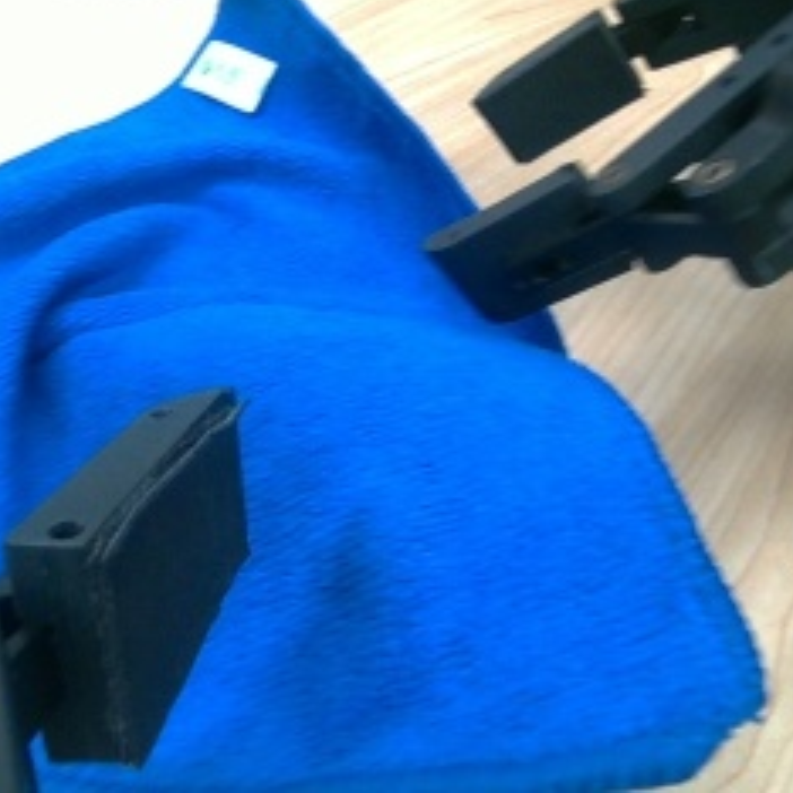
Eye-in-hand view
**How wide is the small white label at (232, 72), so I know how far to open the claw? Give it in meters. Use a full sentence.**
The breadth of the small white label at (232, 72) is about 0.023 m.

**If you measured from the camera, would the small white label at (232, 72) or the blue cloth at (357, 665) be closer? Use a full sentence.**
Comparing how far the small white label at (232, 72) and the blue cloth at (357, 665) are from the camera, the nearer is the blue cloth.

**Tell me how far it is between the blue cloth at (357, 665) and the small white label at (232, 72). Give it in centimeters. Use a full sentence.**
In the real scene, the blue cloth at (357, 665) and the small white label at (232, 72) are separated by 23.2 cm, point to point.

